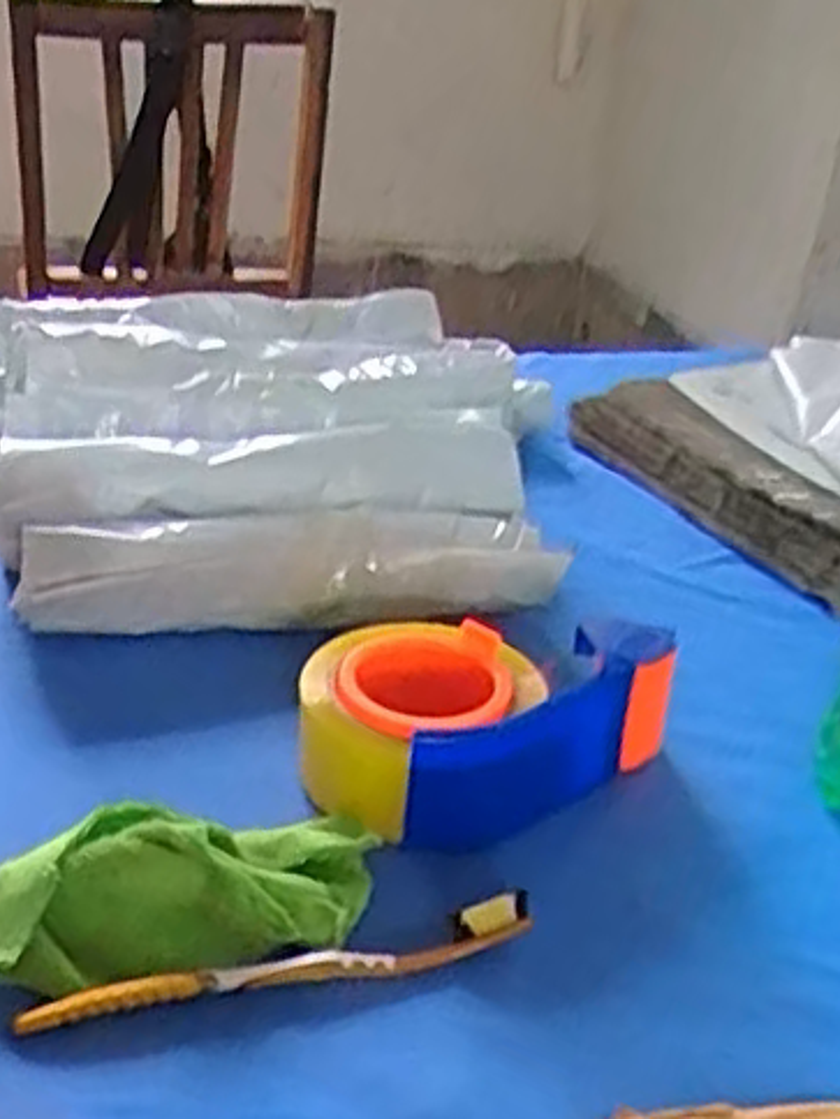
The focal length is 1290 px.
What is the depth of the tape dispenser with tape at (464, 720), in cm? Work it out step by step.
Opposite edges: (298, 734), (663, 734)
Real size across the view ≈ 15.9 cm
Size in pixels = 663 - 298 = 365 px
Distance from the camera = focal length · real size / size in pixels = 1290 · 15.9 / 365 = 56.2 cm
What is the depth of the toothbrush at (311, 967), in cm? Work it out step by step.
Opposite edges: (16, 1035), (530, 917)
Real size across the view ≈ 18.5 cm
Size in pixels = √((530 - 16)² + (1035 - 917)²) = 527 px
Distance from the camera = focal length · real size / size in pixels = 1290 · 18.5 / 527 = 45.3 cm
